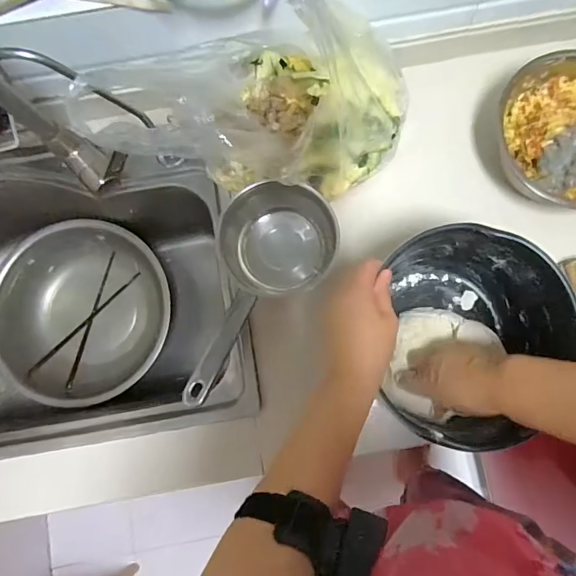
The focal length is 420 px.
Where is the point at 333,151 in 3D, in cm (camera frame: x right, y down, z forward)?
(6.4, -18.4, 55.8)

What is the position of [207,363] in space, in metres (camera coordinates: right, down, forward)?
(-0.096, 0.091, 0.513)

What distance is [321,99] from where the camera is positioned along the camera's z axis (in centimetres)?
52.3

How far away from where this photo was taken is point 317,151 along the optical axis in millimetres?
564

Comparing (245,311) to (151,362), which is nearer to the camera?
(245,311)

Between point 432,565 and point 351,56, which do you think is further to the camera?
point 351,56

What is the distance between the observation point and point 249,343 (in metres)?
0.582

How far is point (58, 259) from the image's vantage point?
0.793 metres

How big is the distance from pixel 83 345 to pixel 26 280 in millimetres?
153

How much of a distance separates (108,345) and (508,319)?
67.3 centimetres

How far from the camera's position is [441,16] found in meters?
0.686

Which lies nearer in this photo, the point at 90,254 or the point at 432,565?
the point at 432,565

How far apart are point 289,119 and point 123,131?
0.748 ft

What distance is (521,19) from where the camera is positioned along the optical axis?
2.144ft

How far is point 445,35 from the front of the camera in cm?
70.1

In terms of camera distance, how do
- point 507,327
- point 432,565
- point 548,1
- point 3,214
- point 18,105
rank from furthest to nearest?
point 3,214
point 548,1
point 507,327
point 18,105
point 432,565

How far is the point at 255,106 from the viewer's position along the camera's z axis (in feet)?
1.812

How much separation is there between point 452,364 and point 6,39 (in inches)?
25.56

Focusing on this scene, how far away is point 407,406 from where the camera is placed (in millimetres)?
497

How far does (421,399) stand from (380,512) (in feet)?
0.533

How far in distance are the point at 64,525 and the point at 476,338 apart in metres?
1.460

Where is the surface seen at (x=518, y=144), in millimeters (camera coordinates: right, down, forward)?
(320, -198, 556)

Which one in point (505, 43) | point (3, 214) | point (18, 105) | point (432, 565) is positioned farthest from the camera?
point (3, 214)
